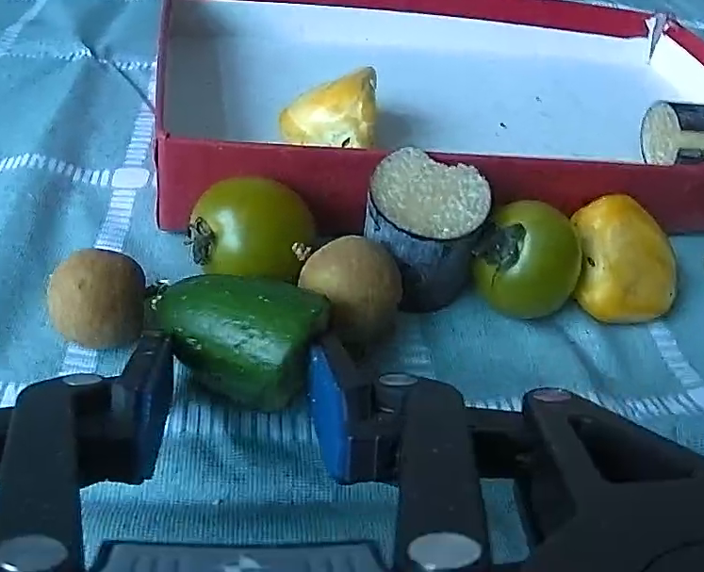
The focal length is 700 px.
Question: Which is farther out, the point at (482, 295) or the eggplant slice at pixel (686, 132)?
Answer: Probably the eggplant slice at pixel (686, 132).

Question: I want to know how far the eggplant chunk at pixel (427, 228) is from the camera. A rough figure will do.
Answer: The depth is 191 millimetres.

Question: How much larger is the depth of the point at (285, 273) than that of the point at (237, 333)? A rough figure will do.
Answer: Roughly 44 millimetres farther from the camera.

